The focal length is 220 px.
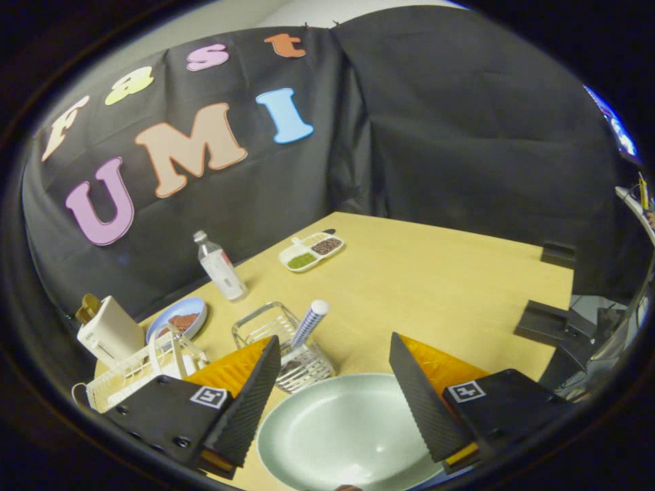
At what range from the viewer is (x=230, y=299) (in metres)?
0.465

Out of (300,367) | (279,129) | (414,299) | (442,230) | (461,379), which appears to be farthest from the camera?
(279,129)

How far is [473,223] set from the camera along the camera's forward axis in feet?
2.535

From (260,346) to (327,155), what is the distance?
87.7 centimetres

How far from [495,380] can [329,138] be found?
0.968 metres

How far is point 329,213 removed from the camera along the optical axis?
0.922m

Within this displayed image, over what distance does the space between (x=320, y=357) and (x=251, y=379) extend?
15.5cm

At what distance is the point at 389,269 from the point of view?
1.418ft

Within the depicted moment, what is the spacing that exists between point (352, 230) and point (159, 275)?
75.2 cm

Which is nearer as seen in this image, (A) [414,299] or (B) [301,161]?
(A) [414,299]

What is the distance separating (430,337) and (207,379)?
0.277m

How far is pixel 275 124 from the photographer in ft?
2.540

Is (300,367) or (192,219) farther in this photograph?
(192,219)

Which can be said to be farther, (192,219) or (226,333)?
(192,219)

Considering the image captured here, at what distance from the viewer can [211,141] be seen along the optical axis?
0.681 m

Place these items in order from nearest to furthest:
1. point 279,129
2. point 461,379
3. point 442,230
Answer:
point 461,379
point 442,230
point 279,129

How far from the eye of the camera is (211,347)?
13.61 inches

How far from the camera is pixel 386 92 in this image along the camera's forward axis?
2.442 feet

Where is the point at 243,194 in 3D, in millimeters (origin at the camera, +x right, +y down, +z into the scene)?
(-324, -228, 796)

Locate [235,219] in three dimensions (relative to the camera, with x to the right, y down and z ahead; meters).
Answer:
(-0.357, -0.118, 0.808)

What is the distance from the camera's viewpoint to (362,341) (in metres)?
0.292

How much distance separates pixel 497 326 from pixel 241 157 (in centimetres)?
93.7

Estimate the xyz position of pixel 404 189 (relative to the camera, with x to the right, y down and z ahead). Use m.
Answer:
(0.356, -0.300, 0.968)
